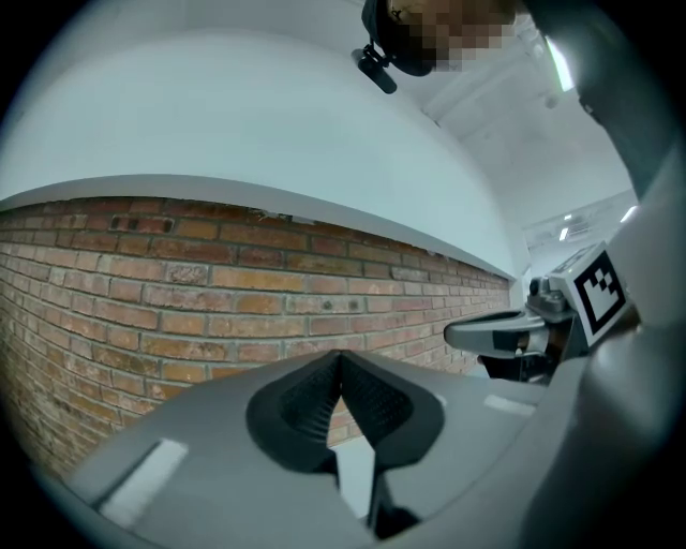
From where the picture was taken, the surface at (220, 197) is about 0.286 meters away.
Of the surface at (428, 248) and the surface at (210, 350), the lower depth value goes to the surface at (210, 350).
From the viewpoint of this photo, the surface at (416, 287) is 0.614 meters away.
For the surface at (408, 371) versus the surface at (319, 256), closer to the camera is the surface at (408, 371).
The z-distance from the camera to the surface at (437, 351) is 0.619 meters.
